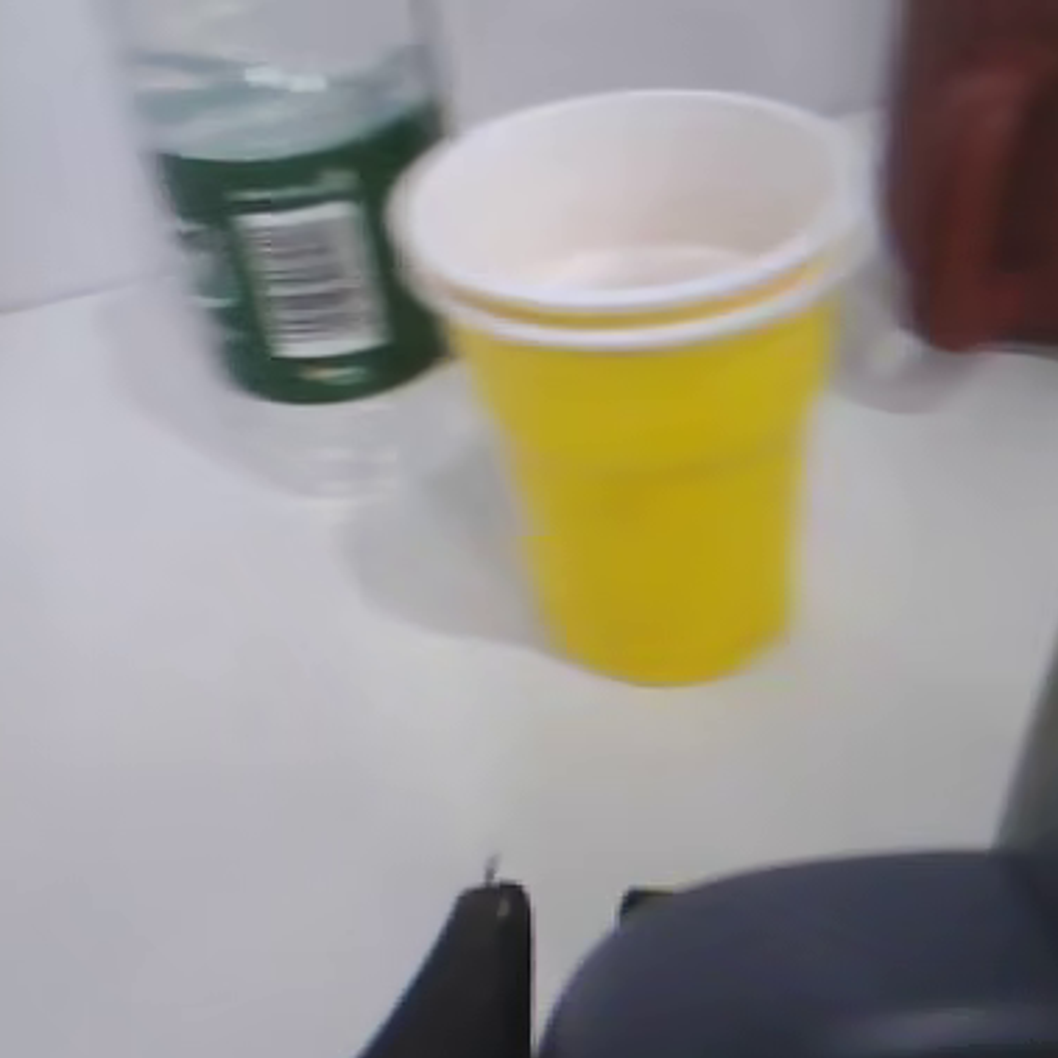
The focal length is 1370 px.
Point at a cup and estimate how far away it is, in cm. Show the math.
Position in the image: (629, 258)
Edge pixels: (584, 99), (789, 615)
Apparent span = sqrt((789 - 584)**2 + (615 - 99)**2) = 555 px
Physical span ~ 9.7 cm
Distance from the camera = focal length * physical span / apparent span = 1370 * 9.7 / 555 = 23.9 cm
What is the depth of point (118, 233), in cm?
38.0
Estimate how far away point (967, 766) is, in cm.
22.4
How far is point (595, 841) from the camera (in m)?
0.22
